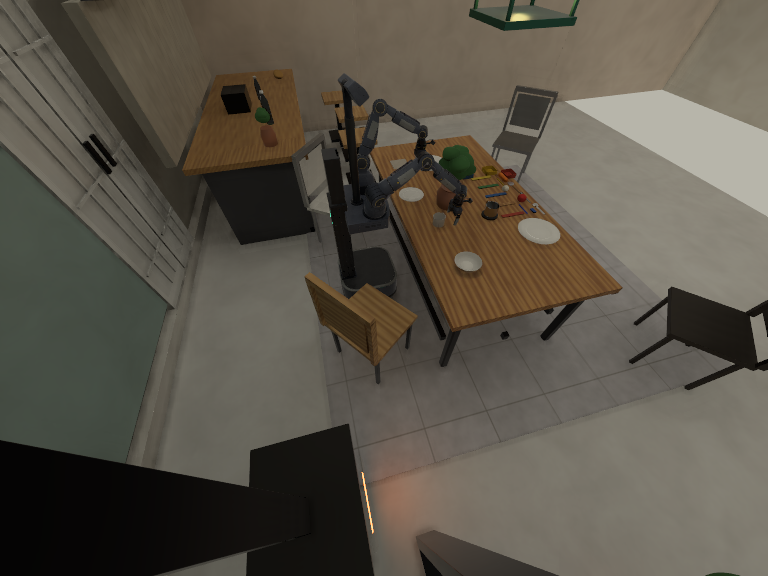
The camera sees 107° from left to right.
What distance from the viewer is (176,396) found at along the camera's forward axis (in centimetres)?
205.2

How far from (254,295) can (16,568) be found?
8.328 ft

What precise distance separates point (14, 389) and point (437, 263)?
2.066 m

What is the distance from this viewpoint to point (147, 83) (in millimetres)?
2127

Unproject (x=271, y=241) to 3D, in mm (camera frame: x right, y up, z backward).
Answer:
(-1218, 504, -3071)

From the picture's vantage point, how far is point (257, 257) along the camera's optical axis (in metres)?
2.922

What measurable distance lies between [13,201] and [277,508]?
1.826 meters

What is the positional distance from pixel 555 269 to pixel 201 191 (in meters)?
3.843

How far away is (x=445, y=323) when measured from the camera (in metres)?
2.397

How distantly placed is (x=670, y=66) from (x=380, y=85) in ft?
18.916

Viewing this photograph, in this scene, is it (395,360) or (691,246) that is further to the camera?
(691,246)

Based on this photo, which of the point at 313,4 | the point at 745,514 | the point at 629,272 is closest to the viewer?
the point at 745,514

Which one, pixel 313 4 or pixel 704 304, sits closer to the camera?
pixel 704 304

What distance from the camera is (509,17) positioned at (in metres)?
1.230

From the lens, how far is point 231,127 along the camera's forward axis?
2.769 metres

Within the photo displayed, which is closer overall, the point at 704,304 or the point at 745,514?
the point at 745,514

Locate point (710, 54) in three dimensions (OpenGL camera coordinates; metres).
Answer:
(5.793, 4.143, -5.031)

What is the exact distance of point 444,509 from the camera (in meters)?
1.638

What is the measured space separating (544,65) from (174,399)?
691.5 centimetres

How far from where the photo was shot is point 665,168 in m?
3.918

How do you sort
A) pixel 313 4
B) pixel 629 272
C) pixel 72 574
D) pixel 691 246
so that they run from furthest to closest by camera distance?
pixel 313 4 → pixel 691 246 → pixel 629 272 → pixel 72 574

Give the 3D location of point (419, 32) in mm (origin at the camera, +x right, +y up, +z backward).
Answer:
(515, 3707, -4115)

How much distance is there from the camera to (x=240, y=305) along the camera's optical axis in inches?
100.31
